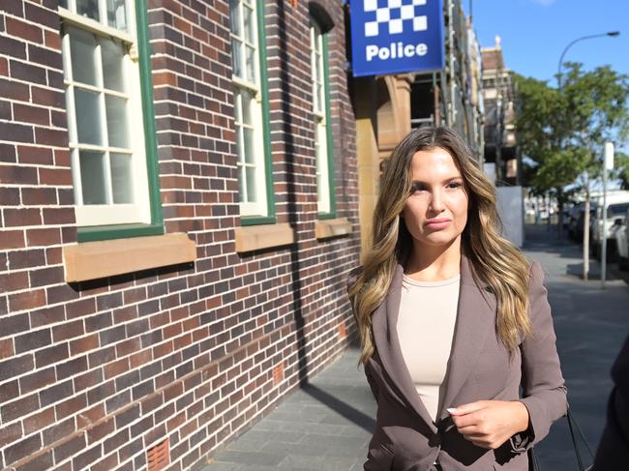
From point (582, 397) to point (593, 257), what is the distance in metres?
16.1

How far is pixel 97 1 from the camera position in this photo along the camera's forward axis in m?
3.59

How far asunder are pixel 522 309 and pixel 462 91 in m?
18.6

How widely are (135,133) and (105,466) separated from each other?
198 cm

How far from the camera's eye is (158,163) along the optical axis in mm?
3920

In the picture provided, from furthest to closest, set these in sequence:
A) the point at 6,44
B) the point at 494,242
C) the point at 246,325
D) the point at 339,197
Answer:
1. the point at 339,197
2. the point at 246,325
3. the point at 6,44
4. the point at 494,242

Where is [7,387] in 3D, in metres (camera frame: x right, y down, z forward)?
(-1.35, 0.67, 2.62)

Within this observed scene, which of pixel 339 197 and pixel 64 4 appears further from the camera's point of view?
pixel 339 197

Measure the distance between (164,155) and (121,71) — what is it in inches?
22.9

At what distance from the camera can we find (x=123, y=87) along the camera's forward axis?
3791 millimetres

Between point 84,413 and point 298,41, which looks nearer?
point 84,413

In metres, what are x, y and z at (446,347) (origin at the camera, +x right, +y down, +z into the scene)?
(0.40, 0.34, 1.79)

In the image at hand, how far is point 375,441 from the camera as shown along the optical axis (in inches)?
74.4

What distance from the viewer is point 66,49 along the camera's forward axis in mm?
3295

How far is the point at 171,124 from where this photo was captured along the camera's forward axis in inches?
154

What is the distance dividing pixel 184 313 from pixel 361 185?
5031mm

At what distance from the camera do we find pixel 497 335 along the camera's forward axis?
177 centimetres

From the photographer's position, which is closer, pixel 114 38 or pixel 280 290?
pixel 114 38

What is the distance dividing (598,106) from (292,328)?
13.3 m

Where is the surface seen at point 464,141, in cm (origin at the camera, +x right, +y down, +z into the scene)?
(49, -31, 196)

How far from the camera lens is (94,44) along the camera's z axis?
3547 millimetres

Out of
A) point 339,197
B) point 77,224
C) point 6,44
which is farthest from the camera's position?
point 339,197

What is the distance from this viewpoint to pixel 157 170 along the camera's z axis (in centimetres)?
390
